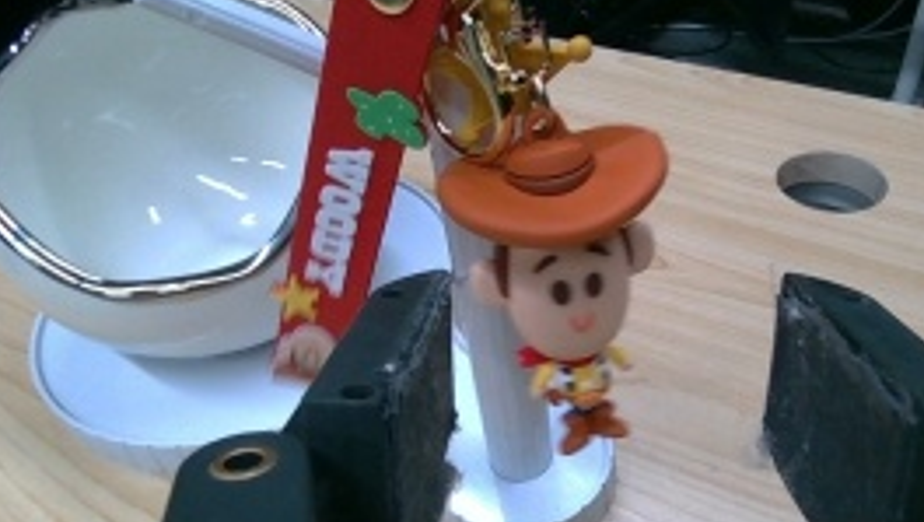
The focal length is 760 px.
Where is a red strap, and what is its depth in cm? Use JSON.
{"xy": [379, 40], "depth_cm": 12.4}
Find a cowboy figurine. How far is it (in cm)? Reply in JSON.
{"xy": [554, 201], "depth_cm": 12.7}
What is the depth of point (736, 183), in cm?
35.7
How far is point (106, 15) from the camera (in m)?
0.24
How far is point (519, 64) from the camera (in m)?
0.13
